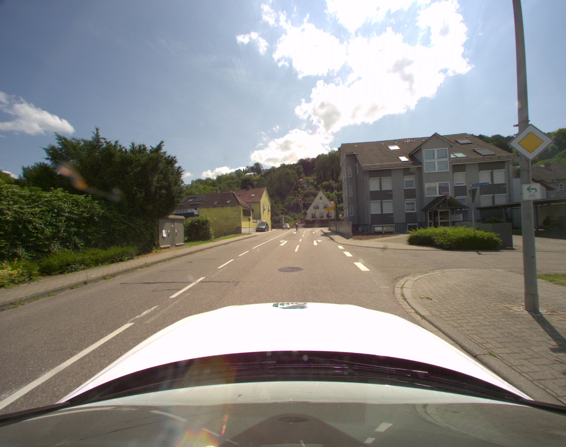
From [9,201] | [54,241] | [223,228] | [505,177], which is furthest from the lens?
[223,228]

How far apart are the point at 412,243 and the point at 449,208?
13712mm

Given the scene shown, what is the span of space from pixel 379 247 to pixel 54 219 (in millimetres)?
14417

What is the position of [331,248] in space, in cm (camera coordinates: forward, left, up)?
(1270, -269, -153)

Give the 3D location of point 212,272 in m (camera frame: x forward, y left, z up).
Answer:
(6.96, 2.45, -1.63)

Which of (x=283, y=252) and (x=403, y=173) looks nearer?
(x=283, y=252)

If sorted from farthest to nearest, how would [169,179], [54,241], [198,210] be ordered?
[198,210]
[169,179]
[54,241]

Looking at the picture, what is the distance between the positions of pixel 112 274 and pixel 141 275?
1.09 m

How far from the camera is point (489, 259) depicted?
317 inches

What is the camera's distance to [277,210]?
7332 cm

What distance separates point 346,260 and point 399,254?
9.83 ft

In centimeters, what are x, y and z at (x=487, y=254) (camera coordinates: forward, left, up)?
(901, -854, -136)

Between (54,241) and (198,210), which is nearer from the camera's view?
(54,241)

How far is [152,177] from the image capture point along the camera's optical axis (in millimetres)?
11215

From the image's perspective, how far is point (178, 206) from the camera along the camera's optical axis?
46.1ft

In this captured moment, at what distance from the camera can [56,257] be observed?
735cm

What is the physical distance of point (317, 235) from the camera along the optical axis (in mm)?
24281

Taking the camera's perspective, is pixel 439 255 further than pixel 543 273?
Yes

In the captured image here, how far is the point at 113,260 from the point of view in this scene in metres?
9.16

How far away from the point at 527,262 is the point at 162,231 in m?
17.4

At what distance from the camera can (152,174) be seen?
37.0ft

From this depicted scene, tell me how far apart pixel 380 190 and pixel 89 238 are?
80.9ft

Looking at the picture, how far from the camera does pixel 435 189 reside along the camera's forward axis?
22845 mm
